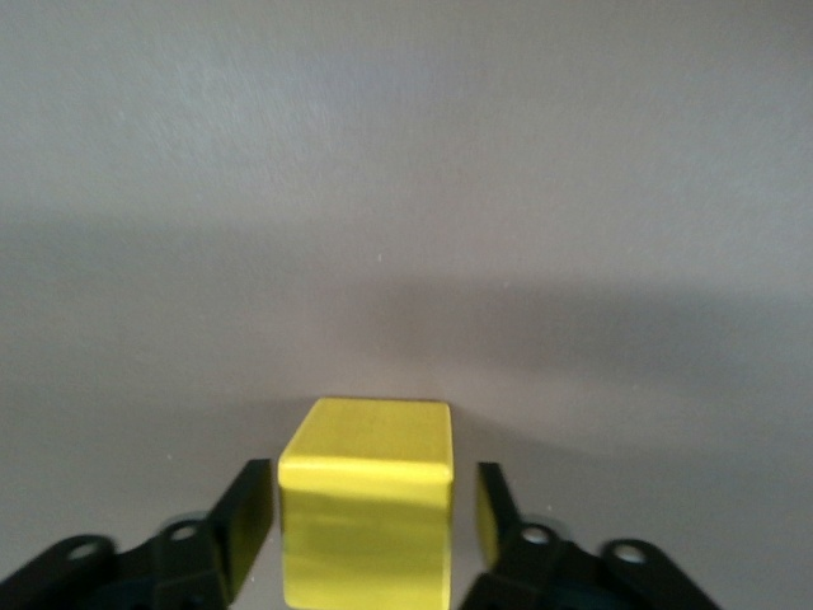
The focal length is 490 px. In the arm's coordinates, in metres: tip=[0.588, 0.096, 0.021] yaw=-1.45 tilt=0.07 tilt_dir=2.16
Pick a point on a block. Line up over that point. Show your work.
Block: at (365, 464)
Spot straight below the gripper: (377, 485)
Error right in the picture ≈ -0.001 m
Error up in the picture ≈ 0.020 m
Picture right, in the arm's axes = (cos(yaw), sin(yaw)) = (cos(-1.45), sin(-1.45)) = (0.121, -0.993)
Picture up, in the arm's axes = (-sin(yaw), cos(yaw)) = (0.993, 0.121)
Move = error right × picture right + error up × picture up = -0.001 × (0.121, -0.993) + 0.020 × (0.993, 0.121) = (0.020, 0.003) m
Target = tip + move = (0.588, 0.096) + (0.020, 0.003) = (0.608, 0.099) m
Length of the move = √(0.020² + 0.003²) = 0.02022 m
Lined up already (within 0.02 m)? 0.02022 ≥ 0.02, so no
